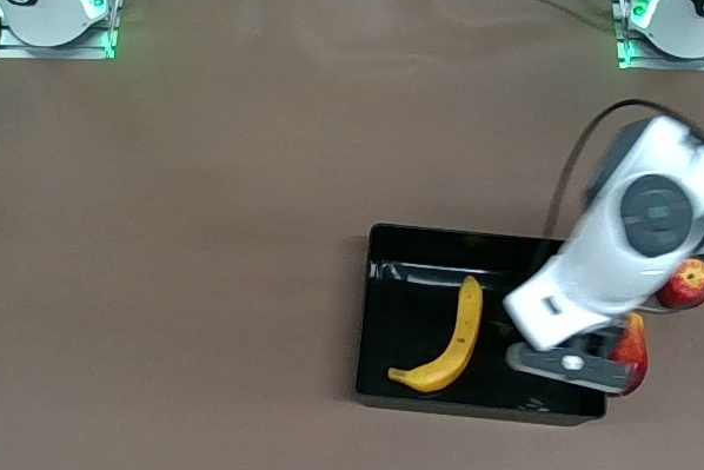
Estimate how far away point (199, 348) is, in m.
1.10
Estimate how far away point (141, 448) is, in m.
1.05
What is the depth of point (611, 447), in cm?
105.0
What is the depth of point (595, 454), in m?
1.05
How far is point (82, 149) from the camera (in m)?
1.20
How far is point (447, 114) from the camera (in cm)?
121.9
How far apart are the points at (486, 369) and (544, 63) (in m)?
0.53
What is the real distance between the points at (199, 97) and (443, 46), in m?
0.41
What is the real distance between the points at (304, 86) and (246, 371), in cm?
47.4
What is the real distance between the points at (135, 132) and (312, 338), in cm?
44.3
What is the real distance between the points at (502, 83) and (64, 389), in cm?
81.8
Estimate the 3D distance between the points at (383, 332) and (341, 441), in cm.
16.6
